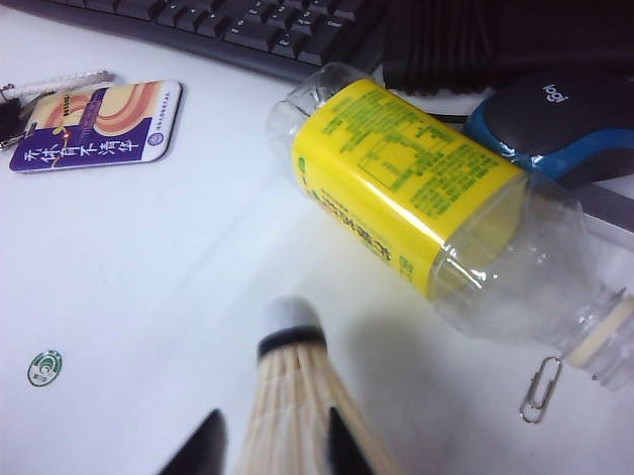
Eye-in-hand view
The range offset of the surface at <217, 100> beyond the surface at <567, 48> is 0.07 meters.
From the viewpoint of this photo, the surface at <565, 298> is 0.15 meters away.
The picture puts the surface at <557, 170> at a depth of 0.19 meters.
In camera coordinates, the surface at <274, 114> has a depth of 0.21 meters.
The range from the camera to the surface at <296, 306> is 0.22 meters.
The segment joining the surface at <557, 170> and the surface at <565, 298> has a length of 0.06 meters.
